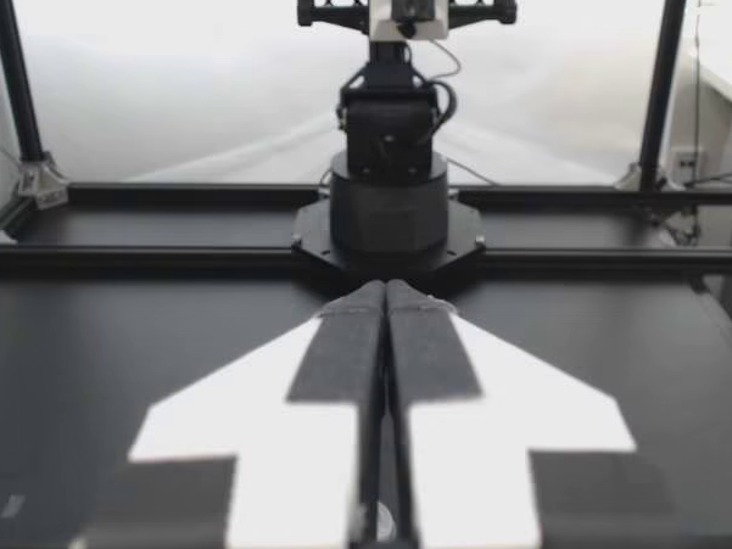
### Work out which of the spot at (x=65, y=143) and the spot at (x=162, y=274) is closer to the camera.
The spot at (x=162, y=274)

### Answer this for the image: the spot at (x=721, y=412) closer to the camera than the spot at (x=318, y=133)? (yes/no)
Yes

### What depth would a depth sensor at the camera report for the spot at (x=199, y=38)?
About 99.5 cm

